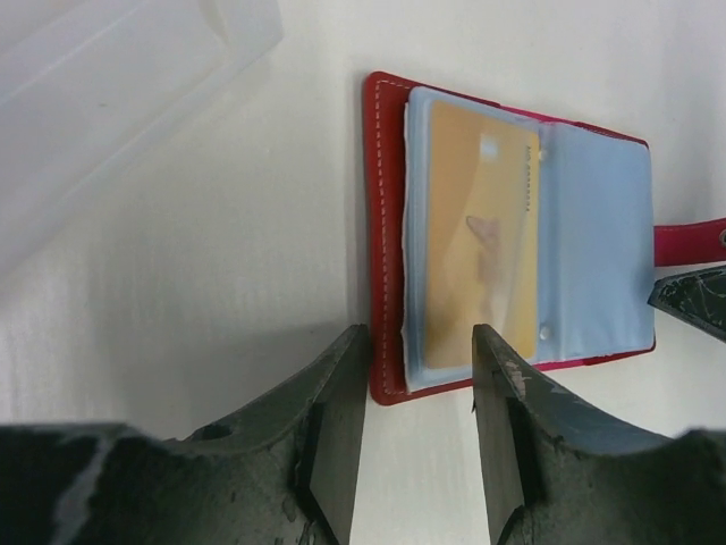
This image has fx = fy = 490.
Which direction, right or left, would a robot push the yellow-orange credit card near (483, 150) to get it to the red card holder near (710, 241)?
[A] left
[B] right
[B] right
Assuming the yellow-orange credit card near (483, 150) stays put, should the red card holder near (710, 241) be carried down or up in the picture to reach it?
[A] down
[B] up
[B] up
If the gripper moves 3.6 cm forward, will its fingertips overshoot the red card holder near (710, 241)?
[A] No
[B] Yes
[A] No
